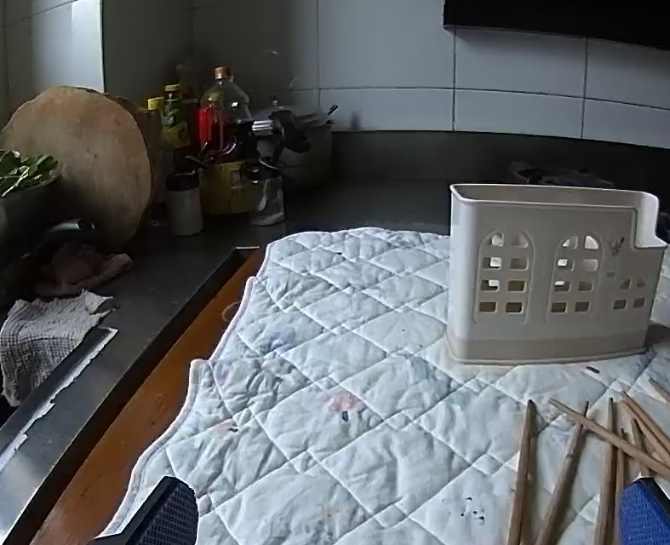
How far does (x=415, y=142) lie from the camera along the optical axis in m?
1.223

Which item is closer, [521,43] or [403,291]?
[403,291]

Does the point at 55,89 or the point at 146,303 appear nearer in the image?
the point at 146,303

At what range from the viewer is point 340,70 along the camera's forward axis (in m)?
1.211

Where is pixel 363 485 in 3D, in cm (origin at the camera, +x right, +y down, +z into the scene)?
(1.6, 13.0, 30.4)

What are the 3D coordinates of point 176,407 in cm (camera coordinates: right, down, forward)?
(-13.3, 10.7, 41.0)

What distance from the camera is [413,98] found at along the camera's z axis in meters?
1.212

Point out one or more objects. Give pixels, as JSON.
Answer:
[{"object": "chopsticks", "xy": [608, 535]}]

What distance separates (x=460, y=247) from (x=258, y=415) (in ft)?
0.664

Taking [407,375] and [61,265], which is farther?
[61,265]

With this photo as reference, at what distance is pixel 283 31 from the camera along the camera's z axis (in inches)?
46.92

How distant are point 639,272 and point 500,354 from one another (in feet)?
0.466

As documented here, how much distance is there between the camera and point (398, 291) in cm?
57.4

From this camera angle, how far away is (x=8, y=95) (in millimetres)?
893

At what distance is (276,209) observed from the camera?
0.941 meters

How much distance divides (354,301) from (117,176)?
1.470 feet

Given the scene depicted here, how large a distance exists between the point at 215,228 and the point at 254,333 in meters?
0.468

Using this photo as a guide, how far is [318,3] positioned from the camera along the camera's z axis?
1156 mm
